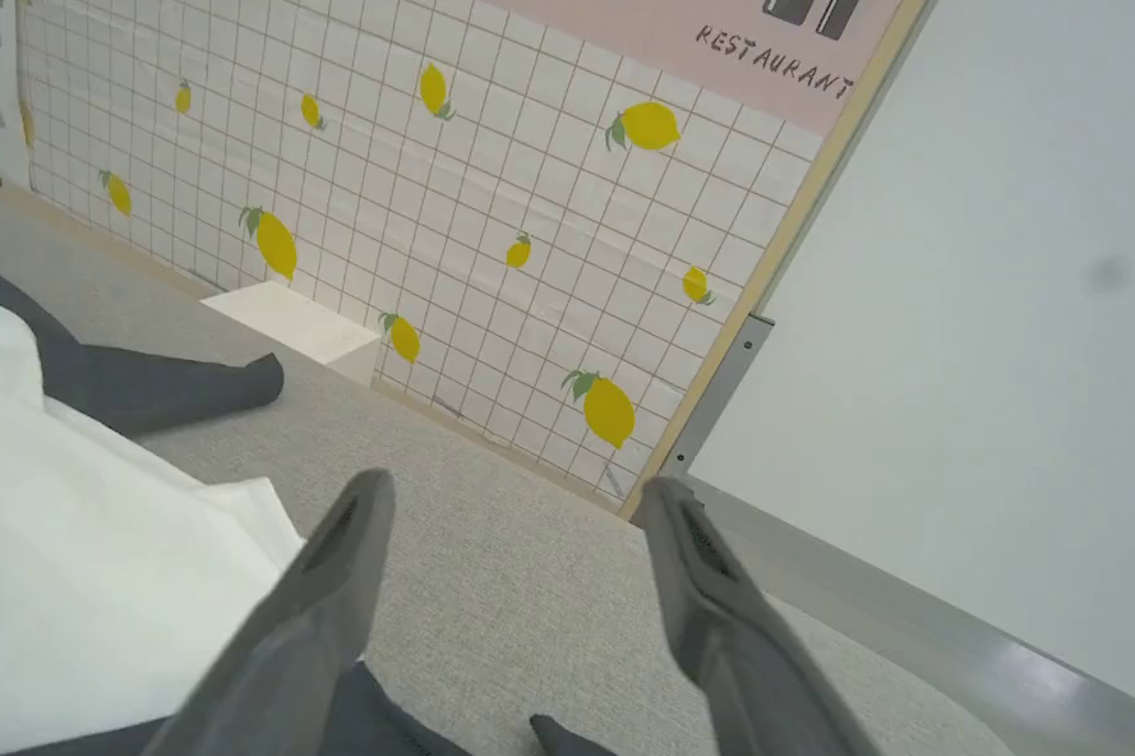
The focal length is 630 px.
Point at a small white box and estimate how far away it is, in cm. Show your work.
Position in the image: (266, 305)
Endpoints: (234, 290), (376, 361)
Size in the image = √((376 − 234)² + (361 − 290)²) = 159 px
True size ≈ 25.1 cm
Distance = focal length × true size ÷ size in the image = 630 × 25.1 ÷ 159 = 99.5 cm
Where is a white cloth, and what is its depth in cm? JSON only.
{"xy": [38, 533], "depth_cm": 23.1}
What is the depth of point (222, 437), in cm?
35.7
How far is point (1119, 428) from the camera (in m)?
0.848
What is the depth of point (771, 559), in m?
1.117
